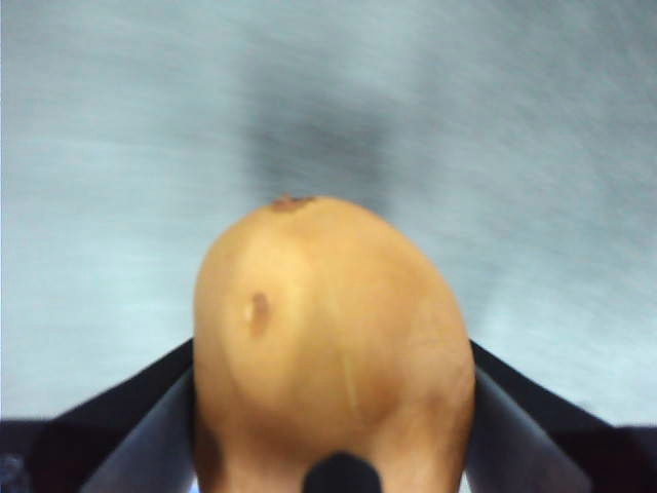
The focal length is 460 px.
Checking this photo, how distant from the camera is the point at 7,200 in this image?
0.523ft

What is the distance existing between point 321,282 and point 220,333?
0.02 meters

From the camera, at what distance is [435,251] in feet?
0.50

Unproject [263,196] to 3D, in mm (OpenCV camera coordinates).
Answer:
(-24, -16, 152)

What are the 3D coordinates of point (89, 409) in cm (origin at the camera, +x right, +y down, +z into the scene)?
(-4.4, 2.9, 8.2)

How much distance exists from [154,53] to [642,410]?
0.20 meters

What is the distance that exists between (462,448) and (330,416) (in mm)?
32

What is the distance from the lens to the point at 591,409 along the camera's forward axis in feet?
0.56

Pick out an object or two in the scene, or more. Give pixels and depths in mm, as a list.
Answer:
- potato (335, 349): 73 mm

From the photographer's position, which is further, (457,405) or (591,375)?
(591,375)

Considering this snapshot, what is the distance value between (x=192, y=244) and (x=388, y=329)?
0.338ft

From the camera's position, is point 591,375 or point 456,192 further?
point 591,375

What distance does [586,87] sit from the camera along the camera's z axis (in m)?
0.13

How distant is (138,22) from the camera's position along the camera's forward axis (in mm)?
135

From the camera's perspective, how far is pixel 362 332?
7.5 centimetres

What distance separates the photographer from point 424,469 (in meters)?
0.08

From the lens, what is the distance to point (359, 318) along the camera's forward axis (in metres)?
0.08
